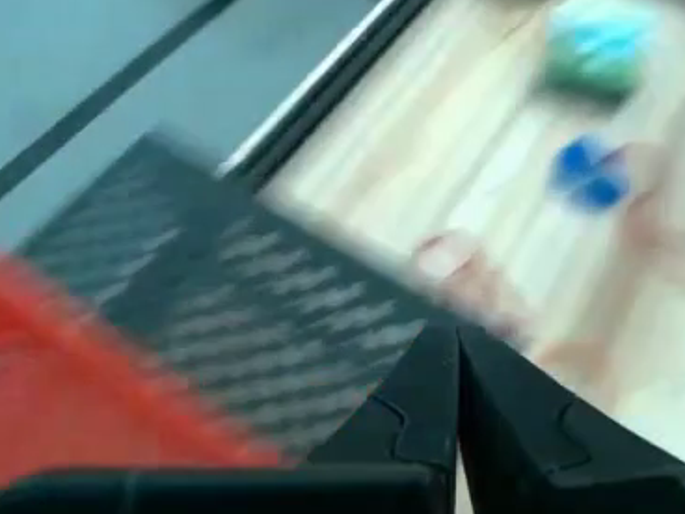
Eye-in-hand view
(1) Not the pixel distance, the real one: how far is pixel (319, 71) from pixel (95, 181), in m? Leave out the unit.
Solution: 0.257
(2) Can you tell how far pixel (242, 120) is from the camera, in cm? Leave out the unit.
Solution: 162.7
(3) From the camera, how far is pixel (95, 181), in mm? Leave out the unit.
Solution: 305
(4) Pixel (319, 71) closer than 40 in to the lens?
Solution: Yes.
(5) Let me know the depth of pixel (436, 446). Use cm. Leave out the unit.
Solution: 6.4
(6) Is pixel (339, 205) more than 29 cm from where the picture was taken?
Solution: Yes.
